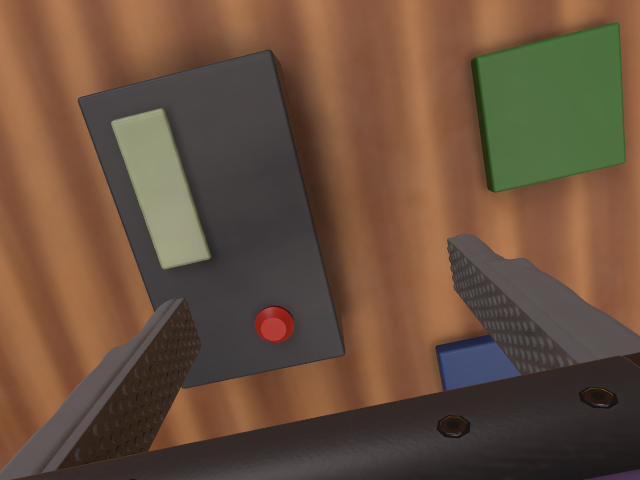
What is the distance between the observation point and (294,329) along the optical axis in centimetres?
24.9

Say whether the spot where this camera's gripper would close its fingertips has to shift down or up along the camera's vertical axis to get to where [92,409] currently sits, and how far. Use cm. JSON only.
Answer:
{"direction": "down", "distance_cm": 2.1}

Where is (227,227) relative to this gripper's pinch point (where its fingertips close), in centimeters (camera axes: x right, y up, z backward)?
(-4.9, 2.9, -4.9)

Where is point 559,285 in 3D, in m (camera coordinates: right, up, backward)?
(0.064, -0.012, -0.117)

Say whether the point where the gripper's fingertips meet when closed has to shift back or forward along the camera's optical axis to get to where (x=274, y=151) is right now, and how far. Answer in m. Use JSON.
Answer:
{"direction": "forward", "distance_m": 0.038}

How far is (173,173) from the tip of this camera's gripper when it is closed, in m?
0.100

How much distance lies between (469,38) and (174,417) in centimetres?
32.2

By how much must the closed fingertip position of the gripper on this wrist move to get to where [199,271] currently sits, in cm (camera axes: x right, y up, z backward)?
(-6.6, 0.5, -5.6)

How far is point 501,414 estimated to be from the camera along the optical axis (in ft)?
0.209

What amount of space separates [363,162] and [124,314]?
192 millimetres

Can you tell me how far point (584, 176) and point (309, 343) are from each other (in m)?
0.201

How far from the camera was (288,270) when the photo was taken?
0.787ft

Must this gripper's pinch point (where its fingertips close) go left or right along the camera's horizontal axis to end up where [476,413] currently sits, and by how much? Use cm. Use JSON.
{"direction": "right", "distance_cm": 2.3}

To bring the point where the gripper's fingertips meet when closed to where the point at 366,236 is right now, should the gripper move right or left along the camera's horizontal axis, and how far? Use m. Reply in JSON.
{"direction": "right", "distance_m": 0.030}

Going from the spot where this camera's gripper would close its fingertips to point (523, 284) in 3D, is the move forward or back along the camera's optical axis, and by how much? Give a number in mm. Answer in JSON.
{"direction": "back", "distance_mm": 62}

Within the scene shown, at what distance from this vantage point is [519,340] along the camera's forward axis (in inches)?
4.59

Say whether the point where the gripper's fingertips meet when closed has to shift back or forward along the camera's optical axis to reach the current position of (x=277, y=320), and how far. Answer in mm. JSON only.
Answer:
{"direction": "forward", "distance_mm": 55}

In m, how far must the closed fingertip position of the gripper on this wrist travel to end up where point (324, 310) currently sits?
0.064

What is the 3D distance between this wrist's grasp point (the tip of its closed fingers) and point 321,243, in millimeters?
77

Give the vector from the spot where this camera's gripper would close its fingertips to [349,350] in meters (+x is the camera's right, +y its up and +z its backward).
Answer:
(0.021, -0.055, -0.125)
